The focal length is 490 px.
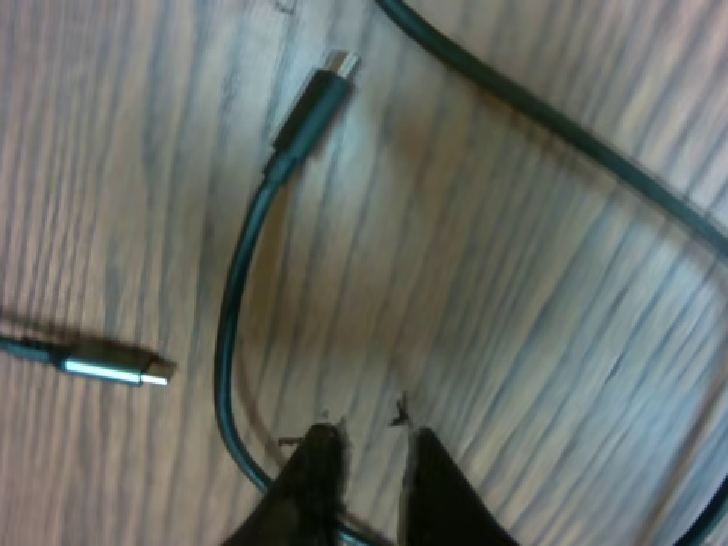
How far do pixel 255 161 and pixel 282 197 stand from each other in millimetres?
12

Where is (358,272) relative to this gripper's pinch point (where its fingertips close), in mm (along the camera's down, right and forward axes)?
(-35, -5, 46)

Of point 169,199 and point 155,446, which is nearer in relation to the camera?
point 169,199

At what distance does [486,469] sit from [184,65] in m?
0.147

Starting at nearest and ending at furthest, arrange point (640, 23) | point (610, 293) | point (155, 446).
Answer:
point (640, 23) < point (610, 293) < point (155, 446)

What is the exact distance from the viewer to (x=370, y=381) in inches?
5.92

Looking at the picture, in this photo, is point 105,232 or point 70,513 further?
point 70,513

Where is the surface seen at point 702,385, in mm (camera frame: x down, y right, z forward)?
(34, 101, 141)

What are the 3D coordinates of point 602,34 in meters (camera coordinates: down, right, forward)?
(-0.059, 0.059, 0.117)

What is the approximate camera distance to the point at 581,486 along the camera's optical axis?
0.509 feet

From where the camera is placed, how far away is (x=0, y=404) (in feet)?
0.538

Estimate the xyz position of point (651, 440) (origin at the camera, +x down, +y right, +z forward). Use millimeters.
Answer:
(52, 89, 148)

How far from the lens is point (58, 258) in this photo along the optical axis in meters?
0.147

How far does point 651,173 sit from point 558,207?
25 mm

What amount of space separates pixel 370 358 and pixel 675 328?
8.9 centimetres

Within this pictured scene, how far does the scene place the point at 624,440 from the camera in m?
0.149

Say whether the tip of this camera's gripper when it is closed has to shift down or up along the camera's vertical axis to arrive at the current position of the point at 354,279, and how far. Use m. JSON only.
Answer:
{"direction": "up", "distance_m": 0.033}

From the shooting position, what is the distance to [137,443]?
0.540 ft

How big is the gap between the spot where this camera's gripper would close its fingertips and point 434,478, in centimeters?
2.5

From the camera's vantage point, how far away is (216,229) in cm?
14.0

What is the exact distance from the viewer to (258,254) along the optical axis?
0.464 feet

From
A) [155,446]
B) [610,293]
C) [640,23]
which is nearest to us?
[640,23]

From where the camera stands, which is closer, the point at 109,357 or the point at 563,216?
the point at 563,216

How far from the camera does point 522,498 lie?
0.158 metres

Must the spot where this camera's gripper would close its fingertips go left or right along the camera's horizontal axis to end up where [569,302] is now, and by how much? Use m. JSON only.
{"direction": "right", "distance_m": 0.055}

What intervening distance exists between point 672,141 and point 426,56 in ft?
0.220

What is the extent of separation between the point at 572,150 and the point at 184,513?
170 mm
